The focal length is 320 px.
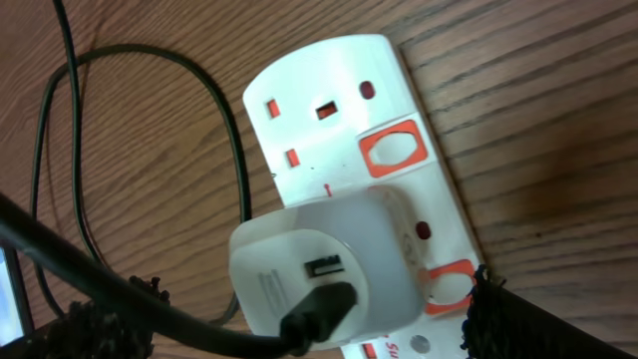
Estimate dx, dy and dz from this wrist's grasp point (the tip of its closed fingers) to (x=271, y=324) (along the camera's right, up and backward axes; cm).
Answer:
(-1.5, -1.6, -1.7)

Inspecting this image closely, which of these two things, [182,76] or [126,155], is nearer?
[182,76]

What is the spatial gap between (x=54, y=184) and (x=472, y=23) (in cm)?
32.7

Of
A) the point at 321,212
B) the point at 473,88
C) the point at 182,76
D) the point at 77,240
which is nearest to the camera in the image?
the point at 321,212

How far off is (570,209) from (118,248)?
28.0 centimetres

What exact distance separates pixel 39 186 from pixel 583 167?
382 millimetres

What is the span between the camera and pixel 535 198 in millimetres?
121

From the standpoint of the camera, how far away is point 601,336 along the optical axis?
0.390 ft

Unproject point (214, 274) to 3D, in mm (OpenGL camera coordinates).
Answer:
(-64, -61, -204)

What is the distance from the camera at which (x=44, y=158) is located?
0.899 feet

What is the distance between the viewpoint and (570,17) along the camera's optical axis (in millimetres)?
108

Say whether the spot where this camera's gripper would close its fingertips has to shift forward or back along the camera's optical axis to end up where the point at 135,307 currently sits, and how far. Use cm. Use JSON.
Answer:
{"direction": "back", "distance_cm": 4.1}

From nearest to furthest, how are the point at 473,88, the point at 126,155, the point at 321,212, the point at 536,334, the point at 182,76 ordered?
1. the point at 536,334
2. the point at 321,212
3. the point at 473,88
4. the point at 182,76
5. the point at 126,155

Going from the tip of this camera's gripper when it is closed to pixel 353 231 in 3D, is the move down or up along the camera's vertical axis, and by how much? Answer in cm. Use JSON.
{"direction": "up", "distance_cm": 1.9}

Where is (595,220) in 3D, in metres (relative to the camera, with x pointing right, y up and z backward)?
(0.099, -0.015, -0.114)

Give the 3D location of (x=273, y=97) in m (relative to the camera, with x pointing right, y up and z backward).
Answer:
(-0.018, 0.034, -0.135)

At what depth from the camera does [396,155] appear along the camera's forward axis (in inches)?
4.63

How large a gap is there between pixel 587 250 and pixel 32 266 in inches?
17.07

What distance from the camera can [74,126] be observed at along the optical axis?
24.0 centimetres

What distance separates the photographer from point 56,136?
0.26 meters

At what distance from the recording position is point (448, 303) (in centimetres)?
11.7

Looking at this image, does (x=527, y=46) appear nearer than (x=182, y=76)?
Yes

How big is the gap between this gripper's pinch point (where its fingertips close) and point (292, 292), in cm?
1.2

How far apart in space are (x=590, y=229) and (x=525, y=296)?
0.04 metres

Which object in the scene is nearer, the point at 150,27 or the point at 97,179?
the point at 150,27

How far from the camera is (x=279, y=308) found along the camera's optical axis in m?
0.11

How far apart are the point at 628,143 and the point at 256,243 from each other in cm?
12.8
